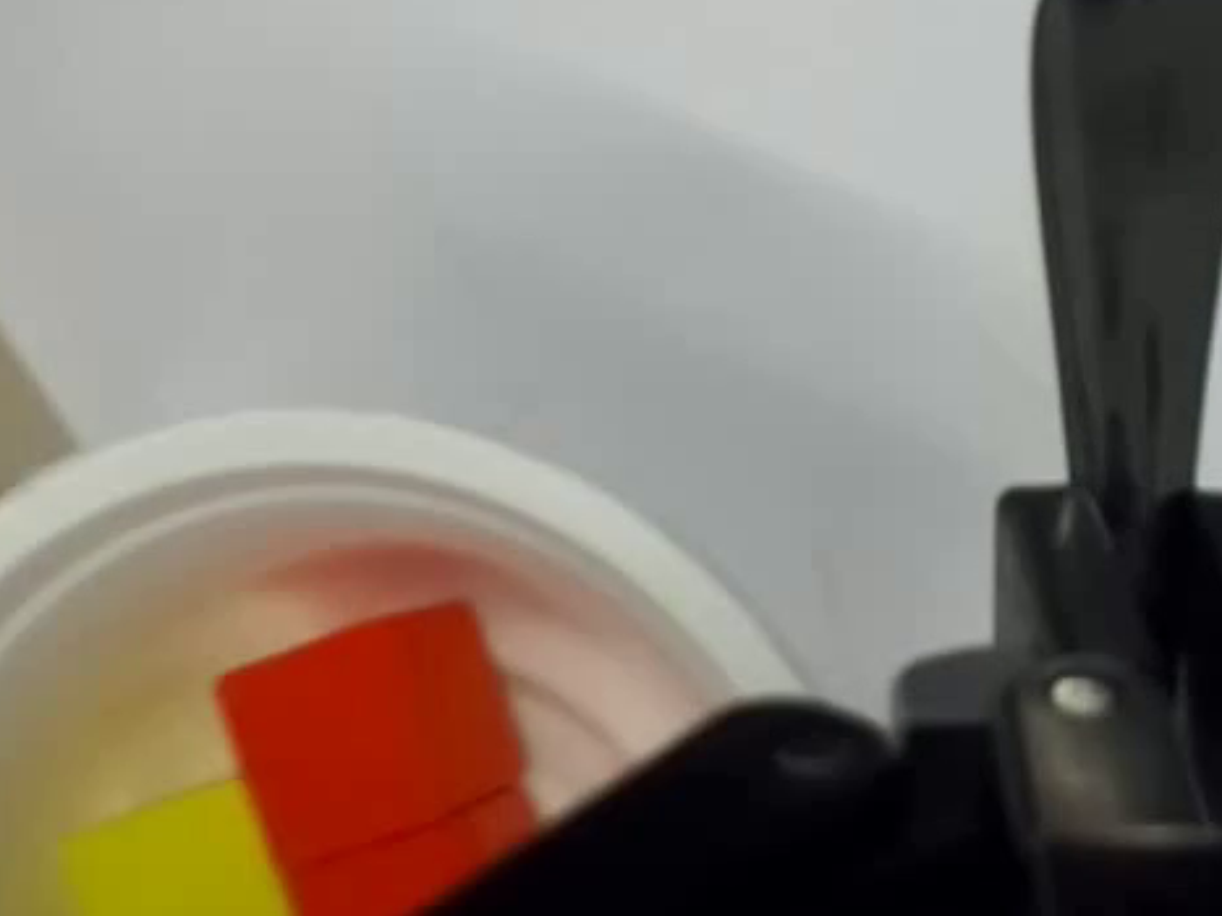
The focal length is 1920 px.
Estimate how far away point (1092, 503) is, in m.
0.165
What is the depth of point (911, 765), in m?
0.128
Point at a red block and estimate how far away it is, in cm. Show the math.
Pixel: (367, 721)
Edges: (245, 775), (501, 690)
Apparent size = √((501 - 245)² + (775 - 690)²) = 270 px
True size ≈ 3.9 cm
Depth = focal length × true size / apparent size = 1920 × 3.9 / 270 = 27.7 cm
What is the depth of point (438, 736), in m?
0.278
